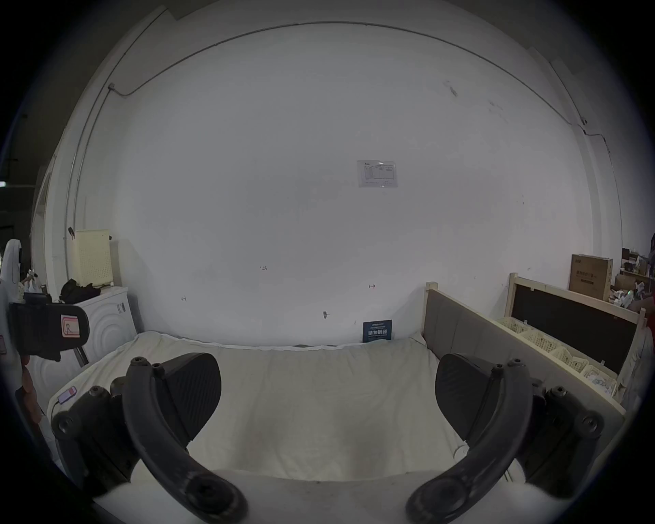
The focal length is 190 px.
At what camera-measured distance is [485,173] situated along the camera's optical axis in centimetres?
99.2

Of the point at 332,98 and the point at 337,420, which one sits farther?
the point at 332,98

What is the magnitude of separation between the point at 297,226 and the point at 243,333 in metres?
0.75

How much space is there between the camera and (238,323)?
110.5cm

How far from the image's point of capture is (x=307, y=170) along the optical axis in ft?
3.29

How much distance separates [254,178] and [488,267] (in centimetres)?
165.9

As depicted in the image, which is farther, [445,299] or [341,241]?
[341,241]

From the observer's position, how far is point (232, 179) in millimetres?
1000

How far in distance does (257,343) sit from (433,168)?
1562 mm

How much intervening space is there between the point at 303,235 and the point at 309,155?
0.46m

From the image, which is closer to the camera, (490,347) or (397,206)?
(490,347)

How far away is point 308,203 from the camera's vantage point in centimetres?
102.5

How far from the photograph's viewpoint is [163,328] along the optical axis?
1.12m

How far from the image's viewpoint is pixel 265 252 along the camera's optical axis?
105.5 cm

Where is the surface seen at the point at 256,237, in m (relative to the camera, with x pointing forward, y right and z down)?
(1.045, -0.403, -0.142)

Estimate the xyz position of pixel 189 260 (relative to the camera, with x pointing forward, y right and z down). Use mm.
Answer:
(1058, -895, -15)

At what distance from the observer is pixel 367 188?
101.7 cm

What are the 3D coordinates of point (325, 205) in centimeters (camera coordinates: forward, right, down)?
(102.7, -1.1, -31.0)

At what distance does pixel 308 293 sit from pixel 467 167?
1.34 meters

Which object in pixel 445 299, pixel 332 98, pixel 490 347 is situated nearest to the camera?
pixel 490 347

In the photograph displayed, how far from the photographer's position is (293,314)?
1098mm

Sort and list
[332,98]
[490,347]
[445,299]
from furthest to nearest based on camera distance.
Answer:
[332,98]
[445,299]
[490,347]

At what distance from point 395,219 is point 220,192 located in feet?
3.44
